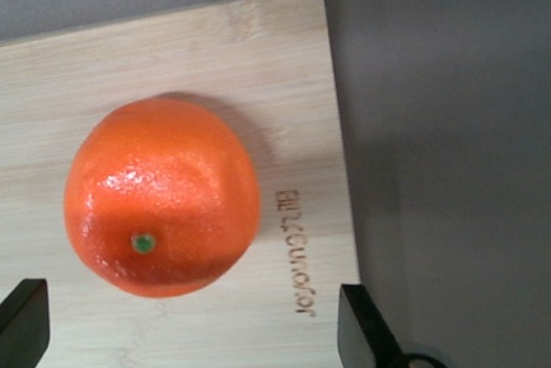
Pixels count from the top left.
The side offset from the fingertips to the orange works out to 1.0 centimetres to the left.
